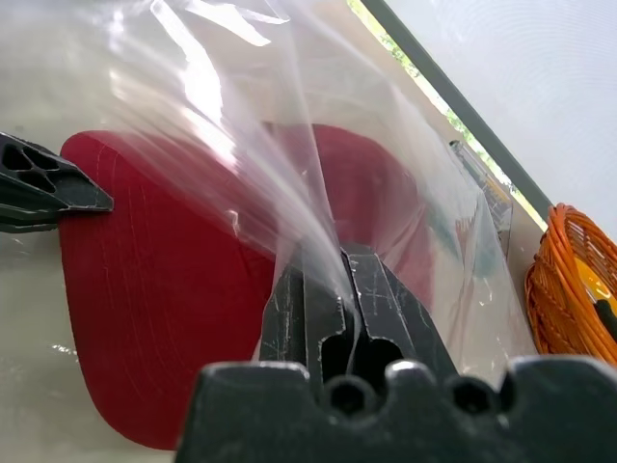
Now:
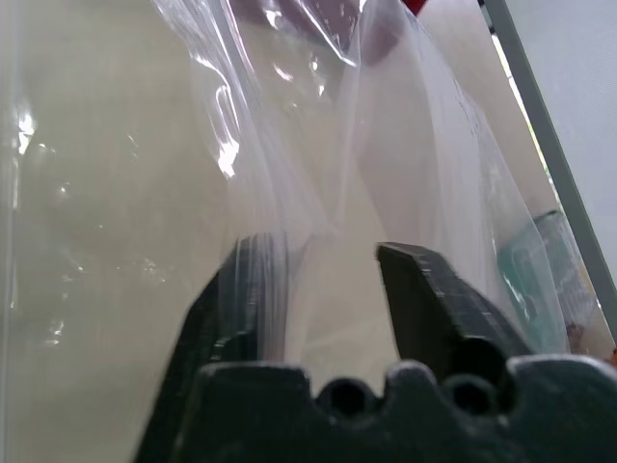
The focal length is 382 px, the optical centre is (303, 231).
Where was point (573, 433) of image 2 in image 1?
on the gripper
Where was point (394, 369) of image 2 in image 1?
on the gripper
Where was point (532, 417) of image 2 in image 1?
on the gripper
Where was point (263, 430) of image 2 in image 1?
on the gripper
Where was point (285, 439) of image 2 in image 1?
on the gripper
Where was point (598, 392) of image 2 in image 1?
on the gripper
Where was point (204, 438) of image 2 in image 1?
on the gripper
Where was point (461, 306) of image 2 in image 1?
on the gripper
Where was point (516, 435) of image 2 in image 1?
on the gripper
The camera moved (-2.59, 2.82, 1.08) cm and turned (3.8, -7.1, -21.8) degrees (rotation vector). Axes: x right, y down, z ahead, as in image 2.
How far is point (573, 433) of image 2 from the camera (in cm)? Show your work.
Match in image 1: it moves with the camera, so can't triangulate
Depth by eye ≈ 4.8 cm
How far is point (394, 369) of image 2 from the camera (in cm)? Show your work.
Match in image 1: it moves with the camera, so can't triangulate
Depth by eye ≈ 6.0 cm
